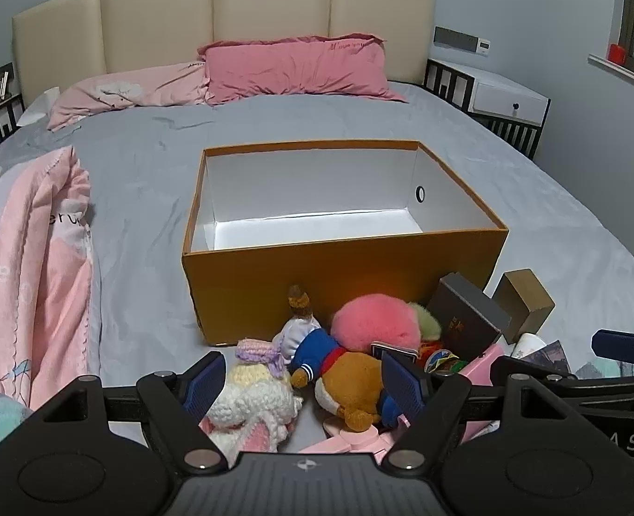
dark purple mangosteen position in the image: Not in view.
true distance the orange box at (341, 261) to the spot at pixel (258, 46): 115.6 cm.
